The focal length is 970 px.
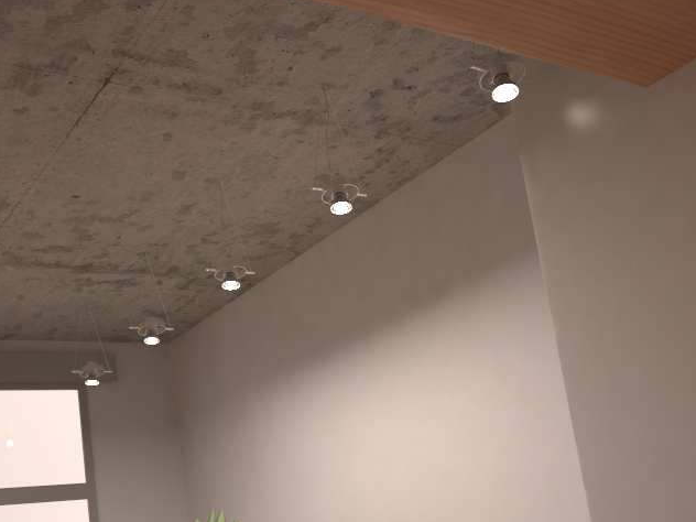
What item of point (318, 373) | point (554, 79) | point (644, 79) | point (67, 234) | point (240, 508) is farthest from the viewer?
point (240, 508)

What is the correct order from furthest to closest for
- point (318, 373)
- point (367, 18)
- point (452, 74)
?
point (318, 373) > point (452, 74) > point (367, 18)

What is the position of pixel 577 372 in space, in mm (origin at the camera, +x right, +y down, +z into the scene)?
(630, 306, 2655)

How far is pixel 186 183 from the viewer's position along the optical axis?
415cm

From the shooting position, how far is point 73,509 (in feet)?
18.8

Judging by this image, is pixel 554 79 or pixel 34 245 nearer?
pixel 554 79

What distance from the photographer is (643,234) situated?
2.52m

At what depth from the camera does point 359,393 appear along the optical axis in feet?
15.4

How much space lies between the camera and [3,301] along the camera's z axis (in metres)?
5.21

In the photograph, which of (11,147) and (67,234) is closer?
(11,147)

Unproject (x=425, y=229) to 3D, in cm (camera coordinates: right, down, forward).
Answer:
(34, -14, 437)

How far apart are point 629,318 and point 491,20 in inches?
34.3

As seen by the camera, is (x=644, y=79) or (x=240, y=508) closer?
(x=644, y=79)

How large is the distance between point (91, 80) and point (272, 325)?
2350 millimetres

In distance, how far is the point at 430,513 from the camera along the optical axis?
165 inches

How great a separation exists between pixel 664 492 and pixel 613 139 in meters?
0.93

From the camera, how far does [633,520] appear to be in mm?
2454

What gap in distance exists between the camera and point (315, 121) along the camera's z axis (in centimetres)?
380

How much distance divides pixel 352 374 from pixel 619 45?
106 inches

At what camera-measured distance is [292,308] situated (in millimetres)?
5239

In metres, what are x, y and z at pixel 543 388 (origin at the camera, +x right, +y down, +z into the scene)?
(0.75, 0.49, 3.71)

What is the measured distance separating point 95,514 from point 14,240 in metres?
2.10

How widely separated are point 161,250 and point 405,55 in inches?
75.2
